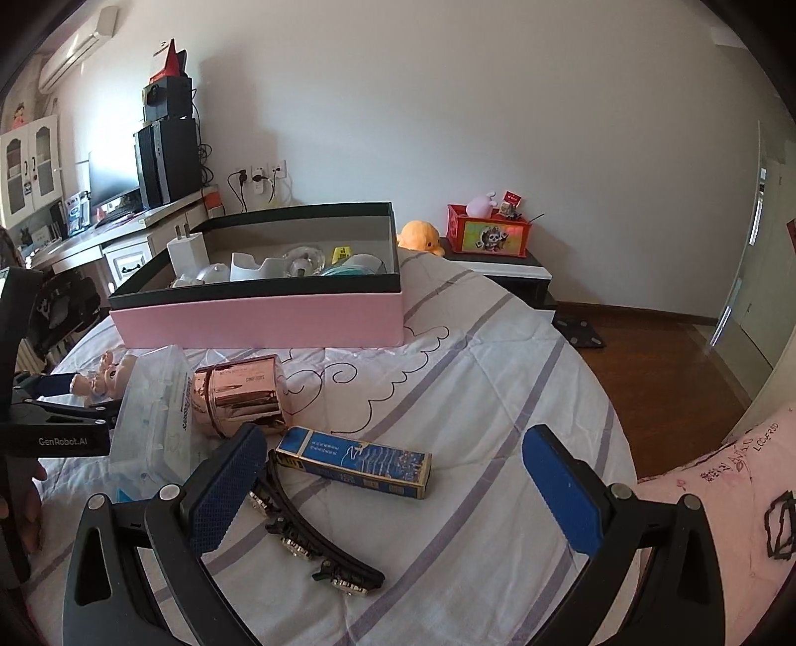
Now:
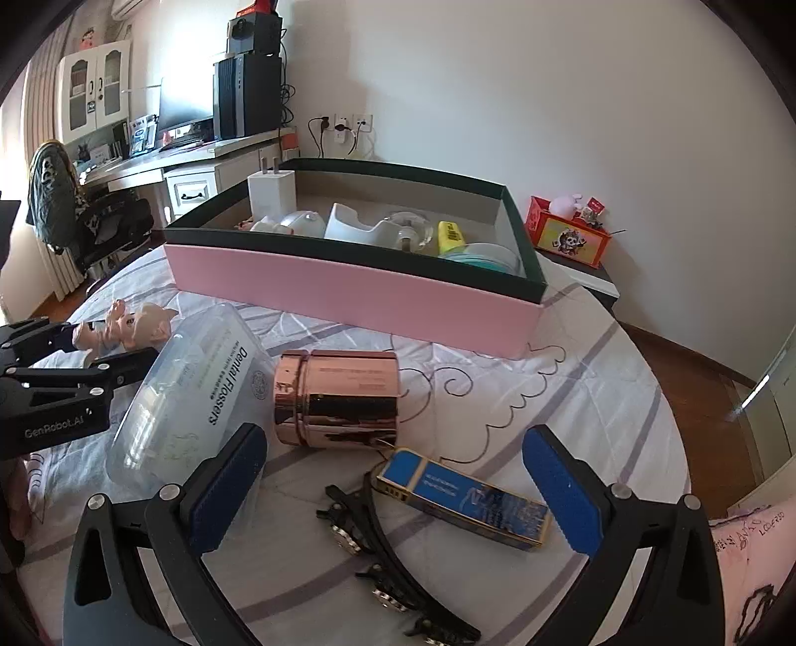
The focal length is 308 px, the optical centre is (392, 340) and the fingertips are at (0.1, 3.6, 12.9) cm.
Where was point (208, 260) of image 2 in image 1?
[145, 318]
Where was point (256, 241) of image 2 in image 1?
[178, 295]
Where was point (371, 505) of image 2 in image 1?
[275, 474]
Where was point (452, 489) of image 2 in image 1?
[334, 449]
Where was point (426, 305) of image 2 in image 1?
[308, 317]
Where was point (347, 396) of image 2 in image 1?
[241, 393]
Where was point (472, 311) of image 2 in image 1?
[346, 313]
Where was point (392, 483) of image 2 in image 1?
[286, 452]
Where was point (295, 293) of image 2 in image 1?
[213, 331]
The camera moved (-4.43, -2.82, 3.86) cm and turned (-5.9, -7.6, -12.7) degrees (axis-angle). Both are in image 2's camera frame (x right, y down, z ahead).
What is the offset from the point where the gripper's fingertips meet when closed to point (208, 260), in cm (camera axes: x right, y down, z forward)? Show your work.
In image 1: (145, 318)
Lens distortion: too large to triangulate
Depth by eye ≈ 18.9 cm
Right of the camera ≈ -13.4 cm
Down from the camera ≈ -5.8 cm
From the fingertips = (right, down, depth) − fingertips = (-13.4, -5.8, 18.9) − (0.1, 3.6, 12.9) = (-13.5, -9.4, 6.0) cm
Between the fingers? no
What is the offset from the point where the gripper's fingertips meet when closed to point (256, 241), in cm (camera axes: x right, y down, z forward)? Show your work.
In image 1: (178, 295)
Lens distortion: too large to triangulate
Depth by eye ≈ 17.4 cm
Right of the camera ≈ -8.6 cm
Down from the camera ≈ -6.3 cm
From the fingertips = (right, down, depth) − fingertips = (-8.6, -6.3, 17.4) − (0.1, 3.6, 12.9) = (-8.7, -9.9, 4.5) cm
Between the fingers? no
